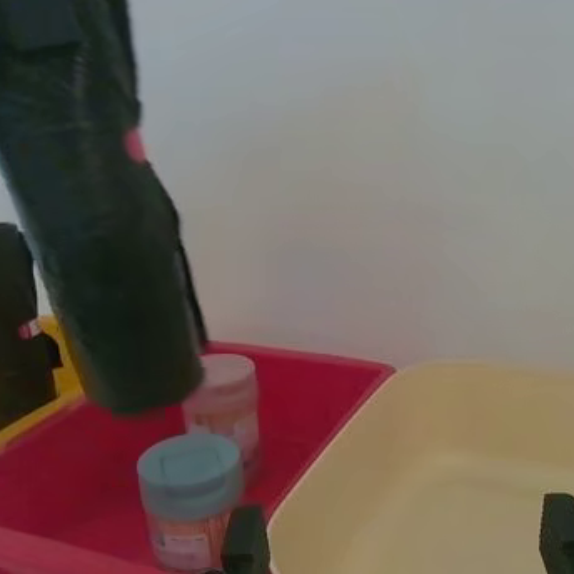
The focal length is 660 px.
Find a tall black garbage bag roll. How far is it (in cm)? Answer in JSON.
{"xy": [57, 112], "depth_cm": 18.8}
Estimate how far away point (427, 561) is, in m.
0.377
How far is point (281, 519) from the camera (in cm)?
28.7
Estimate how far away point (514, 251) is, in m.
0.469
